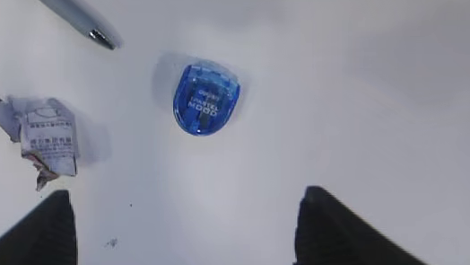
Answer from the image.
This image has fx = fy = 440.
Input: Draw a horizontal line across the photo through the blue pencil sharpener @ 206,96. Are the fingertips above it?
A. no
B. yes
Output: A
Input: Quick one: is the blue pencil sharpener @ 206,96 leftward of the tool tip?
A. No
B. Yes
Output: A
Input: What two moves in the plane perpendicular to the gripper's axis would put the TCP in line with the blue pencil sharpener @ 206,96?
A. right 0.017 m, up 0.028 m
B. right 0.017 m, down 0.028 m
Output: B
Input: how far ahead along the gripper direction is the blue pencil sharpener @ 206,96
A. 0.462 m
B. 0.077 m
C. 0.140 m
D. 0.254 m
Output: C
